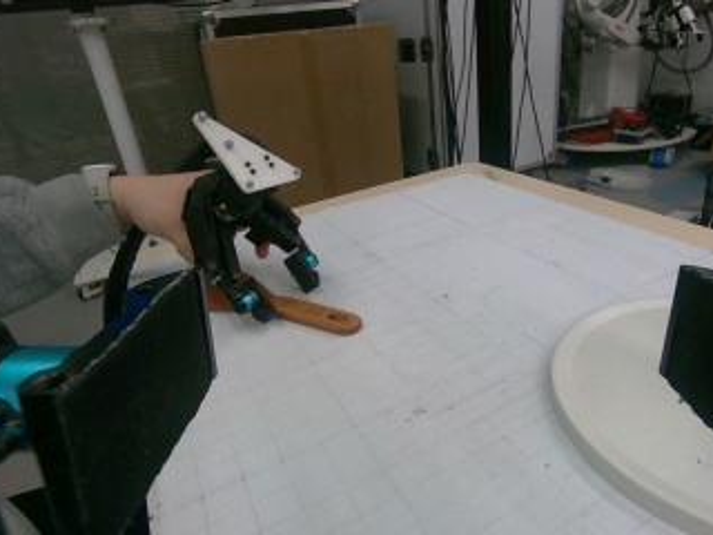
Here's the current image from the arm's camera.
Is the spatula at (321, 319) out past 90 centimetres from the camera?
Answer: No.
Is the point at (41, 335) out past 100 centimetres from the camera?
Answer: Yes.
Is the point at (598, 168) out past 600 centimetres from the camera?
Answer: No.
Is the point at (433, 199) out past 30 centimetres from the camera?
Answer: Yes.
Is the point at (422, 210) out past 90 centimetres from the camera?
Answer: No.
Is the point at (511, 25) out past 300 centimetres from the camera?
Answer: No.
